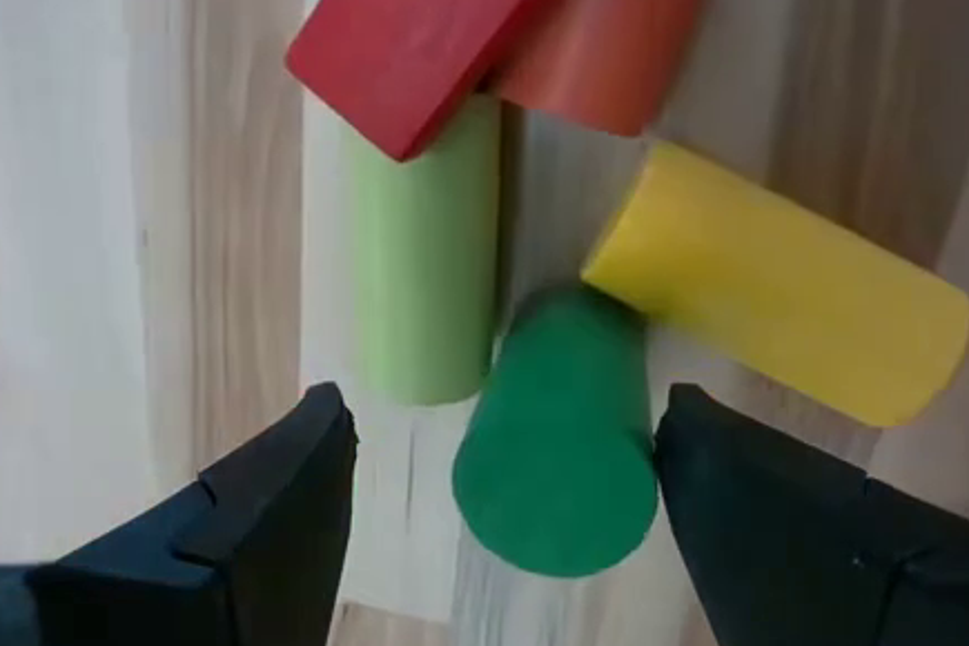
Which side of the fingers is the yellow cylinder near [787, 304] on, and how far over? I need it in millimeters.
48 millimeters right

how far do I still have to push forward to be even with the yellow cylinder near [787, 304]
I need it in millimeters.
16 millimeters

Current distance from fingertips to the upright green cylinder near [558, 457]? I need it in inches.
0.4 inches

